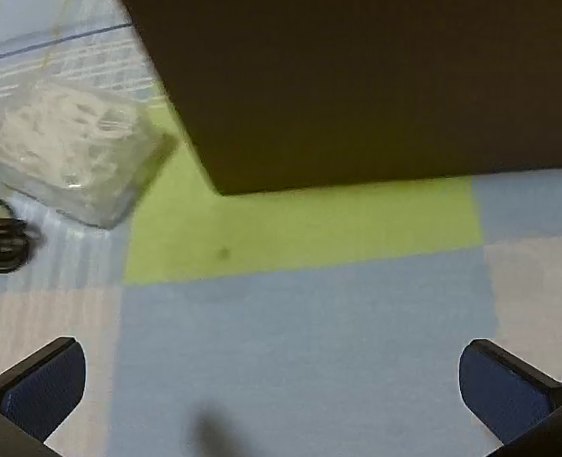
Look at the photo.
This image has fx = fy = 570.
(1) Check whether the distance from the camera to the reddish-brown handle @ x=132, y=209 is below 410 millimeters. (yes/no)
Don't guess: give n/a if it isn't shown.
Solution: n/a
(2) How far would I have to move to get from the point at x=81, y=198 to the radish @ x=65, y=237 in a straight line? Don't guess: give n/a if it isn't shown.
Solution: n/a
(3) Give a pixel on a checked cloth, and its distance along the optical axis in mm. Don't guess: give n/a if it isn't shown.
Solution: x=313, y=328, 212 millimeters
